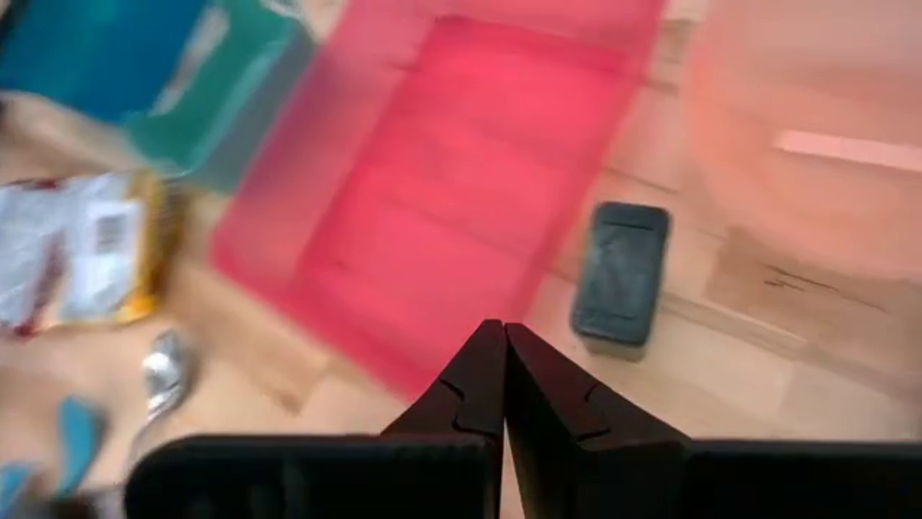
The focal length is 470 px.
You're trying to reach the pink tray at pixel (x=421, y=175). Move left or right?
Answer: I'd say left.
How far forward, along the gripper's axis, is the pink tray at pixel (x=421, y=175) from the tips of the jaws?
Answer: The pink tray at pixel (x=421, y=175): 23.1cm.
